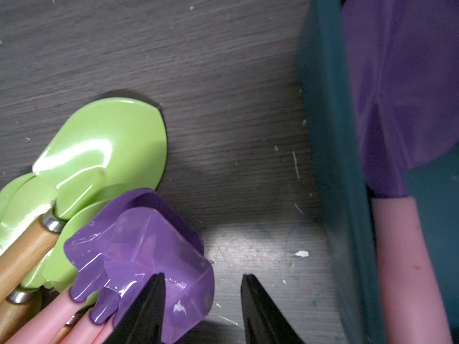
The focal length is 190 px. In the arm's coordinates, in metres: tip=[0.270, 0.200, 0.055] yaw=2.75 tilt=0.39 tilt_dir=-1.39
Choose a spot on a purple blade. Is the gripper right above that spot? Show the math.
Purple blade: pixel (149, 238)
Where the gripper would land: (209, 277)
Offset right in the picture ≈ -0.032 m
Offset up in the picture ≈ 0.017 m
Picture right, in the arm's axes = (cos(yaw), sin(yaw)) = (cos(2.75), sin(2.75)) = (-0.924, 0.382)
Picture up, in the arm's axes = (-sin(yaw), cos(yaw)) = (-0.382, -0.924)
Move = offset right × picture right + offset up × picture up = -0.032 × (-0.924, 0.382) + 0.017 × (-0.382, -0.924) = (0.023, -0.028) m
Goal = tip + move = (0.270, 0.200) + (0.023, -0.028) = (0.293, 0.172) m
Distance to move = √(0.023² + (-0.028)²) = 0.036 m
Lined up (within 0.02 m)? 0.036 ≥ 0.02, so no
